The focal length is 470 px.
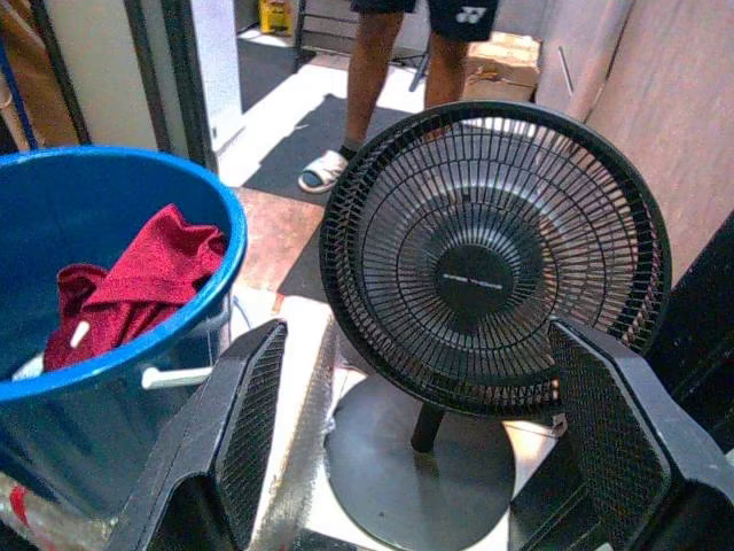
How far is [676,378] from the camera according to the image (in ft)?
1.341

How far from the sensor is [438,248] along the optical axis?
47.4 cm

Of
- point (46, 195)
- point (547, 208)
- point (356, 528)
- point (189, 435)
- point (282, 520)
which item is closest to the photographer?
point (189, 435)

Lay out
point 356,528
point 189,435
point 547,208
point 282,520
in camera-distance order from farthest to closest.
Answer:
1. point 356,528
2. point 282,520
3. point 547,208
4. point 189,435

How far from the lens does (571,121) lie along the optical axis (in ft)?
1.252

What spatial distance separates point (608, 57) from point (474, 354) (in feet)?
2.852

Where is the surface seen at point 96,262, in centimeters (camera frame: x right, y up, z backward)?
(-32.7, 1.3, -56.7)

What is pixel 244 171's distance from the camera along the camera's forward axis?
1456 mm

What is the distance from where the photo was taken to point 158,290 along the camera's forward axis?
1.414 ft

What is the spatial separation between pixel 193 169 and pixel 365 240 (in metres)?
0.194

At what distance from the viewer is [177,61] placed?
1.152 meters

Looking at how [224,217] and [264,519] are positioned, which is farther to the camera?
[264,519]

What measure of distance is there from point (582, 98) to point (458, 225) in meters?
0.919

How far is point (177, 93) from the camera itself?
119.2cm

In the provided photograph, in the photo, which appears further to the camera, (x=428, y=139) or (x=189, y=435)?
(x=428, y=139)

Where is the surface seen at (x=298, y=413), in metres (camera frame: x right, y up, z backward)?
(-0.091, -0.190, -0.633)

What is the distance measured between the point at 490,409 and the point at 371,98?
1.070 meters

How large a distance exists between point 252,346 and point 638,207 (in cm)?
40.2

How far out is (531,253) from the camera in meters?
0.445

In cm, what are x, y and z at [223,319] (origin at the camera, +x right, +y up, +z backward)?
(-12.8, -4.2, -42.0)

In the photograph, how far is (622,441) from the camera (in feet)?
0.257

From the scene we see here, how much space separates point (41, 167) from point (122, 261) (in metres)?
0.156

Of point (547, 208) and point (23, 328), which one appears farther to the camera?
point (23, 328)
